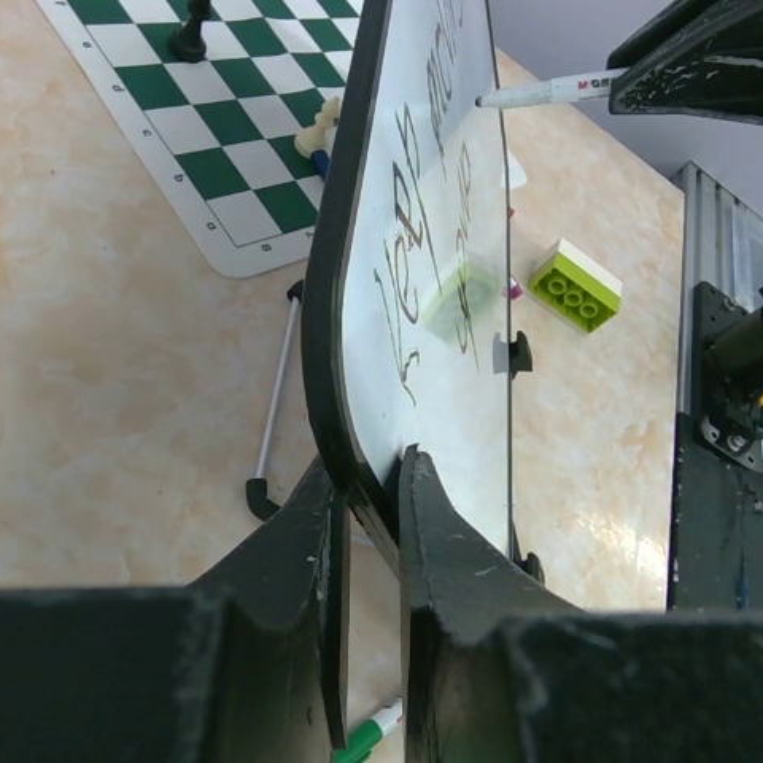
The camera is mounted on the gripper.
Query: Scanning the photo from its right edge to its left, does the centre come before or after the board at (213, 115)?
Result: before
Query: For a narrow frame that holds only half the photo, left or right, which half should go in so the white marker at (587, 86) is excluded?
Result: left
